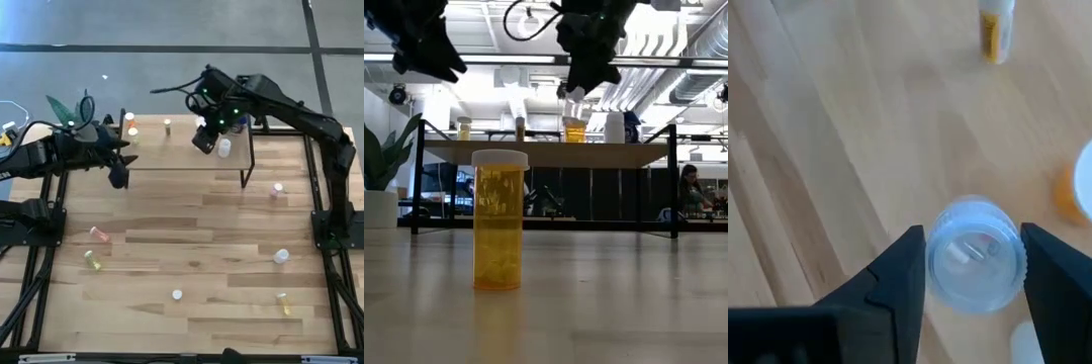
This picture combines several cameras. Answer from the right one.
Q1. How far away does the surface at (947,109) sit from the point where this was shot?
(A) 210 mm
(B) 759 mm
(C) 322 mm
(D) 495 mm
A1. A

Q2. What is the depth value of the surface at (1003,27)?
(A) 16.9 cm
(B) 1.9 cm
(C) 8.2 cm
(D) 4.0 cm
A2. A

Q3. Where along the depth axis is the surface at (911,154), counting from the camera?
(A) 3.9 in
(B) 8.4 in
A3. B

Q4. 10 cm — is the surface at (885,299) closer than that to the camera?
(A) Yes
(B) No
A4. A

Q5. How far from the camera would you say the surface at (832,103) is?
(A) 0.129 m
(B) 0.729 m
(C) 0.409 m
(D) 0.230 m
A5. D

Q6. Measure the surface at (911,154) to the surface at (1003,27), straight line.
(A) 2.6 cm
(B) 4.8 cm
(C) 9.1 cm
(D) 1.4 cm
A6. C

